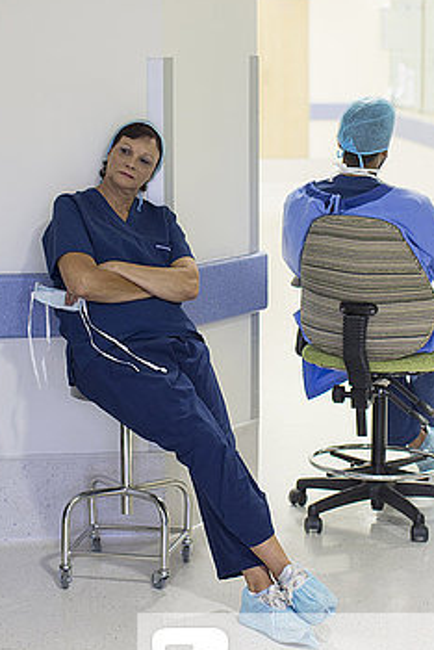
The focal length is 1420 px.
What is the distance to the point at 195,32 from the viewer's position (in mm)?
4266

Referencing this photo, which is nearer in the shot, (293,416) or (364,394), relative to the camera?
(364,394)

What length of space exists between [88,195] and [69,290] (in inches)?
12.4

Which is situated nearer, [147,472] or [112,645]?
[112,645]

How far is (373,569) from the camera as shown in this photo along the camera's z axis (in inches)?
162

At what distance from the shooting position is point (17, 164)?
4175 mm

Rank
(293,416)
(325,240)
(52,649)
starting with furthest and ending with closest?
(293,416) → (325,240) → (52,649)

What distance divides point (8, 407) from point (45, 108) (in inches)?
35.7

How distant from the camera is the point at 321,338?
14.2ft

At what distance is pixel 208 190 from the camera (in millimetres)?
4406

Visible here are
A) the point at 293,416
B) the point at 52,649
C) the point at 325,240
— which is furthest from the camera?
the point at 293,416

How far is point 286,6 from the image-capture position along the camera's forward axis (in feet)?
56.1

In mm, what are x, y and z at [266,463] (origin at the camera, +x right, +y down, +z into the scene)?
(179, 504, 5174)

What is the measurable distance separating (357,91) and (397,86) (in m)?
2.00

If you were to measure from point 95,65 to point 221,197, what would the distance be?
602mm

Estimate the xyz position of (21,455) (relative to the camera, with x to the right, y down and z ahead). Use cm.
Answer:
(-60, 40, 432)

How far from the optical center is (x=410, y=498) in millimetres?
4760

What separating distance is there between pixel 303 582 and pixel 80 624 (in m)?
0.59

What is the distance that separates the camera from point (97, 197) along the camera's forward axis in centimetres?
399

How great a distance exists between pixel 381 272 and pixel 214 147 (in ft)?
2.22

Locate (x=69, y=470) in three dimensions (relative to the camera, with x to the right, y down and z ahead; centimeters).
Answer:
(-45, 44, 433)

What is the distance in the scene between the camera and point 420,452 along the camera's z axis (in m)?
4.83

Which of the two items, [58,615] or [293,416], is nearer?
[58,615]
